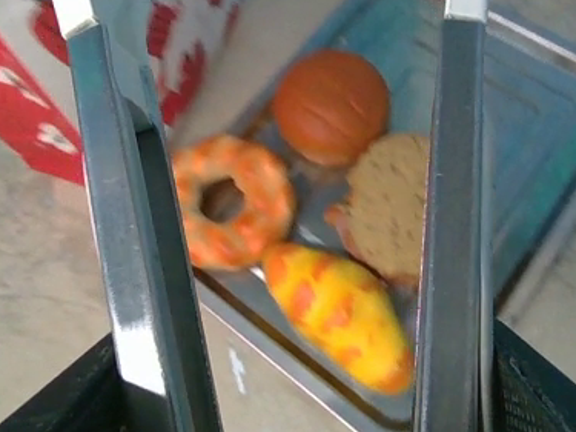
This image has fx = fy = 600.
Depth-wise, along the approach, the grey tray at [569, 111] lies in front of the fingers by 0.376 meters.
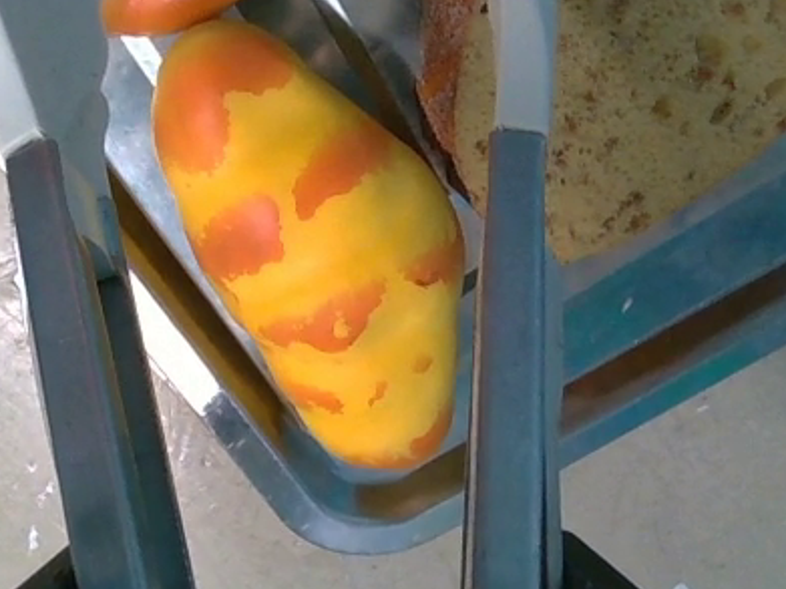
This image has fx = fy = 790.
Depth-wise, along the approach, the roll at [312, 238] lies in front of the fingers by 0.090 meters.
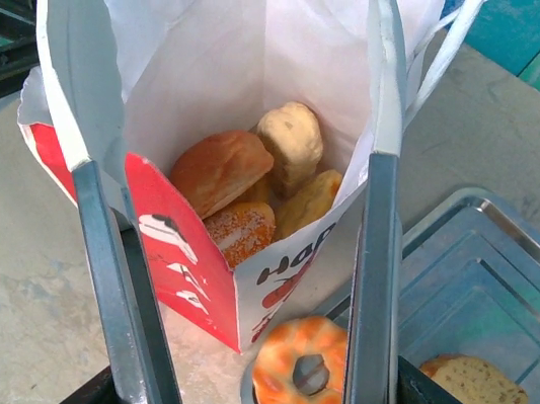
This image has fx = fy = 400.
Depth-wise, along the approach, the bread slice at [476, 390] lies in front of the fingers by 0.179 meters.
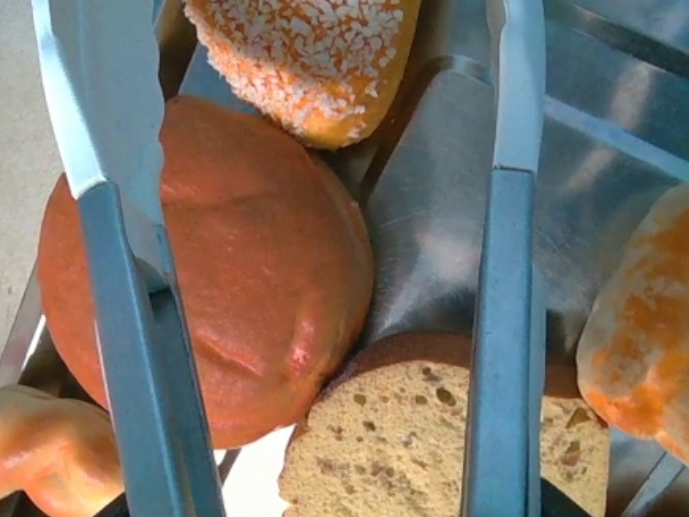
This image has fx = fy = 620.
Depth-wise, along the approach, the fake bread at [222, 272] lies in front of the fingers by 0.061 meters.
